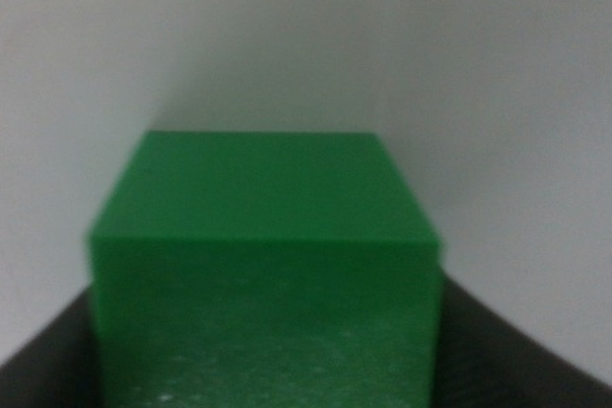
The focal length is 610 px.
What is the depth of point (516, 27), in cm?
12.3
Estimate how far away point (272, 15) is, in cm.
12.5
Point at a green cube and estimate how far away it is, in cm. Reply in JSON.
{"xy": [264, 240], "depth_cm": 9.1}
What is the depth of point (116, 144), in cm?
13.4
